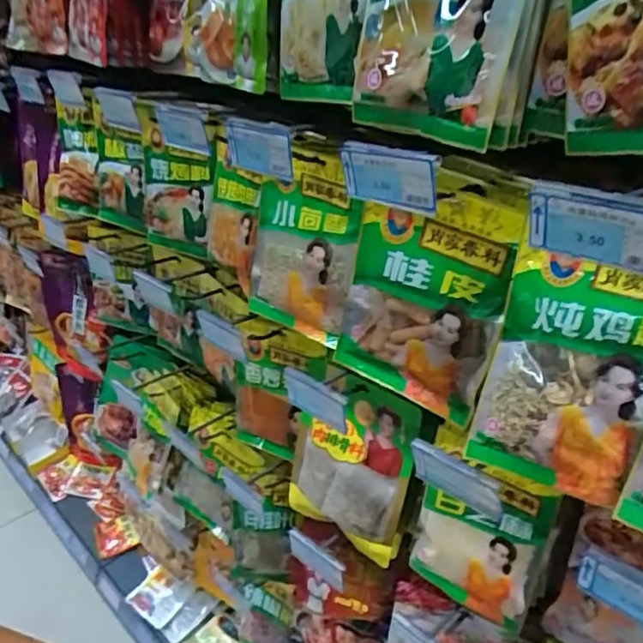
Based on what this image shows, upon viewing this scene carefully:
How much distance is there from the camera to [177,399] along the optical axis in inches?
39.29

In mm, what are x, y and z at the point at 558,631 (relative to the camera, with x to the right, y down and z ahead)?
(241, 315, 579)

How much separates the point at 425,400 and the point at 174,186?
0.44m

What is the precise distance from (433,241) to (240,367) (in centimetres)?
38.8

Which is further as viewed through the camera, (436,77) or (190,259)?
(190,259)

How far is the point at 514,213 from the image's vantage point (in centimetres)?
44.3

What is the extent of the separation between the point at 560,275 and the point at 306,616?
24.44 inches

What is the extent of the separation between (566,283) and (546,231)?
6.3cm

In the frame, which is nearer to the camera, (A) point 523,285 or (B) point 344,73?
(A) point 523,285

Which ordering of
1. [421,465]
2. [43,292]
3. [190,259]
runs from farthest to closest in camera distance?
[43,292], [190,259], [421,465]

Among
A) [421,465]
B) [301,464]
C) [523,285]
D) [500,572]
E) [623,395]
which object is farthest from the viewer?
[301,464]

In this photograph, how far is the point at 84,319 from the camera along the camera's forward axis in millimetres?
1171

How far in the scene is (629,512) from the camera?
37.6 cm

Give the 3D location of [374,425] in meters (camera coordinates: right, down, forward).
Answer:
(0.058, 0.114, 0.627)

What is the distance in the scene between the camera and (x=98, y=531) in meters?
1.46

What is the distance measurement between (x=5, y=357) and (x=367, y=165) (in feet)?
6.30

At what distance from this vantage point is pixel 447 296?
0.49m

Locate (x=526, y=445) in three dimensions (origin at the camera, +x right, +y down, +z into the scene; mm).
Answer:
(148, 89, 411)

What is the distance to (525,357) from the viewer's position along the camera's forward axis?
413 mm

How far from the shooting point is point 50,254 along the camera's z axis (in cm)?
114.2

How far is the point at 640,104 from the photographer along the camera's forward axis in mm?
341

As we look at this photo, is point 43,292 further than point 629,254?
Yes

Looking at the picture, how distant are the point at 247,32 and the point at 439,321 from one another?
346mm
